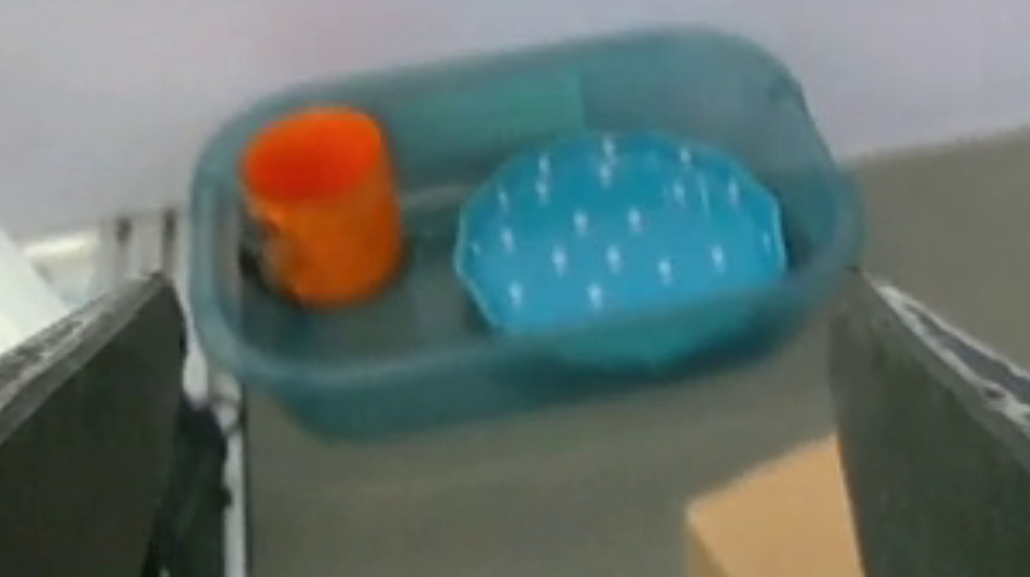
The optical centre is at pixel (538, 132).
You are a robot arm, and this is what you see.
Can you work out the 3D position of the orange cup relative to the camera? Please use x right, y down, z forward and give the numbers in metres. (-0.132, 0.019, 0.815)
